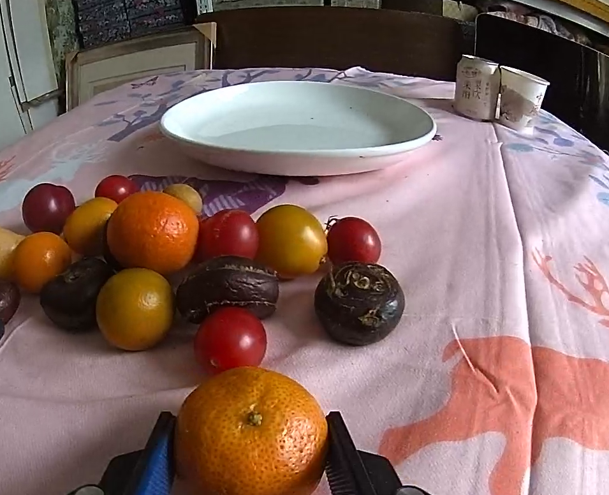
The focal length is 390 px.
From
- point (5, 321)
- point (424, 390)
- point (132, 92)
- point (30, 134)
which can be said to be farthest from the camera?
point (132, 92)

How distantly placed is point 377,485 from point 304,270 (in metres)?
0.125

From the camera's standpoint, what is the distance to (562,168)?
0.364 meters

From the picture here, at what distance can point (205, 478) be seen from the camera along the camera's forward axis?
3.27 inches

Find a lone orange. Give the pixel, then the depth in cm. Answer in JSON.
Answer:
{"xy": [250, 443], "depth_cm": 8.6}

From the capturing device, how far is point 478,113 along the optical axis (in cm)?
50.0

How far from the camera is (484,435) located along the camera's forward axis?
0.124 metres

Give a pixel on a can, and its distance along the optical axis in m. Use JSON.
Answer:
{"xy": [476, 87], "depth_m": 0.481}

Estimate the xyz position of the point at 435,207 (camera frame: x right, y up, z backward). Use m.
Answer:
(0.094, 0.031, -0.274)

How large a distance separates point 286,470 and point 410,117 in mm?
369

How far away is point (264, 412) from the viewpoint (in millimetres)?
93

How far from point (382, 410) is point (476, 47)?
1.227m

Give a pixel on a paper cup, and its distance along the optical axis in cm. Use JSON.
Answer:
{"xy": [521, 95], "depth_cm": 45.2}

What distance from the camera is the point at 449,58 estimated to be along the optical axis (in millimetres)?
1111

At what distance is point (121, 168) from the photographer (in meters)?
0.335

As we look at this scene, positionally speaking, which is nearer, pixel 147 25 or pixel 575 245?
pixel 575 245

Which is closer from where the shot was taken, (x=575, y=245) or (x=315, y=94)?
(x=575, y=245)

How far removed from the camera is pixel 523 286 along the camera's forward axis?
20.1 cm

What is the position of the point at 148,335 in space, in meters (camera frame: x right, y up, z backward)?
(-0.064, -0.035, -0.149)

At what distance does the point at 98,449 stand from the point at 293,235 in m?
0.126
